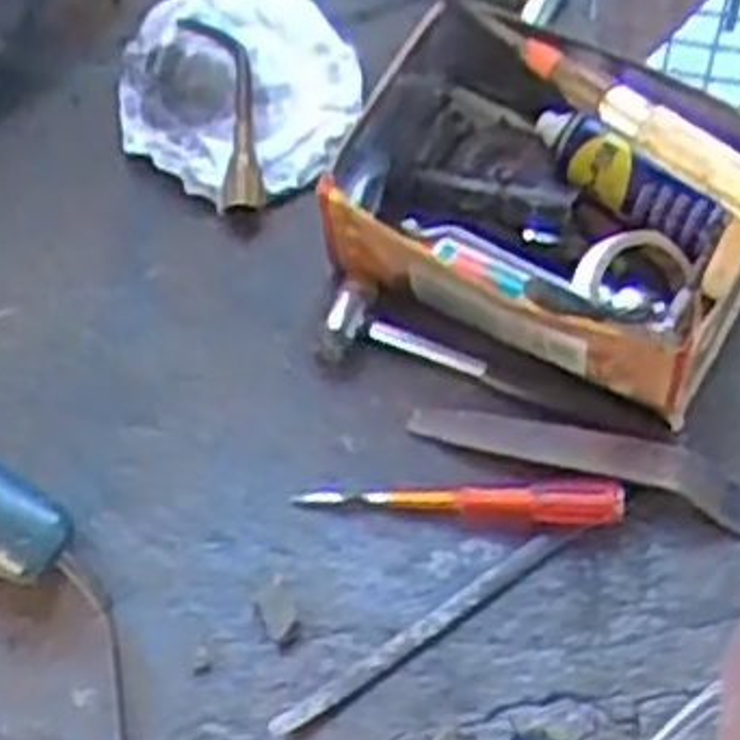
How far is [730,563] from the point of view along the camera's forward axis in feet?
2.72

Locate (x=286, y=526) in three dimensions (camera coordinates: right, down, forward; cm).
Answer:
(-5.1, 9.7, 86.2)

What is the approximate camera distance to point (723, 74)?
5.787 feet

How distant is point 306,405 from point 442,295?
11.1 cm

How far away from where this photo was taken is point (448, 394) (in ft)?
2.91

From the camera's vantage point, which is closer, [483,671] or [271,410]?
[483,671]

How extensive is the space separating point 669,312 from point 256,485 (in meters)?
0.28

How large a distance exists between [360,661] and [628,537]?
179mm

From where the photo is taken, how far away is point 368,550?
0.85 meters

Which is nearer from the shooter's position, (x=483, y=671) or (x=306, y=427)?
(x=483, y=671)

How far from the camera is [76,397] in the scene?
90.8cm

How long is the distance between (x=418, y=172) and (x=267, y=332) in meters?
0.15

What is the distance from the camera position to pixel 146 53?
40.99 inches

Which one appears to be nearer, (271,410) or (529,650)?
(529,650)

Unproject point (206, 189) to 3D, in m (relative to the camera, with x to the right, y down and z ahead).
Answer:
(-0.110, -0.121, 0.978)

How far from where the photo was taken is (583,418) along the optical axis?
2.853 feet

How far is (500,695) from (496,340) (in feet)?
0.75

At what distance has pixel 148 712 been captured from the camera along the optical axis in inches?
31.86

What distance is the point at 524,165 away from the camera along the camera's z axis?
37.86 inches

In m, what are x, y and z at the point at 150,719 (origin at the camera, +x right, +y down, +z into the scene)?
(-0.127, 0.203, 0.807)

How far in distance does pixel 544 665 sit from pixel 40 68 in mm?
576
